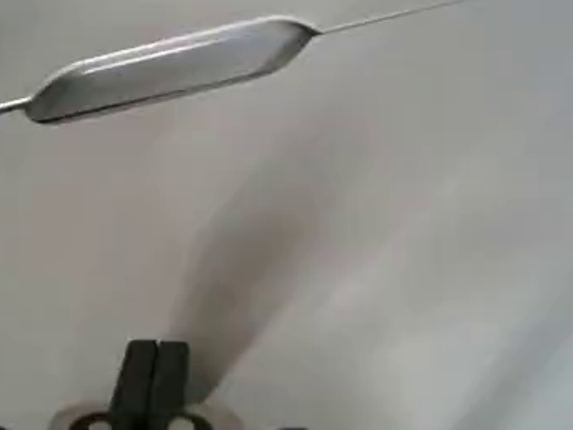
distance from the drawer near (209, 242) to pixel (112, 382)?
[1] 78 millimeters [2] 45 millimeters
[2]

Distance from pixel (39, 367) to pixel (532, 0)?
[1] 459 millimeters [2] 283 millimeters [3] 175 millimeters [4] 742 millimeters
[3]

From pixel (390, 97), how far is pixel (104, 22)?
[1] 276 millimeters [2] 181 millimeters [3] 119 millimeters [4] 422 millimeters
[3]

Any idea how far pixel (567, 194) is from pixel (250, 50)?
[1] 111 millimeters [2] 64 millimeters
[1]

Please tell me whether the drawer near (209, 242) or pixel (250, 50) is farther from the camera.
[1] the drawer near (209, 242) [2] pixel (250, 50)
[2]

Is pixel (39, 367) less than 300 millimeters out from the lens?
[1] No [2] Yes
[2]

what depth is pixel (112, 382) at
[1] 355 millimeters [2] 167 millimeters
[2]

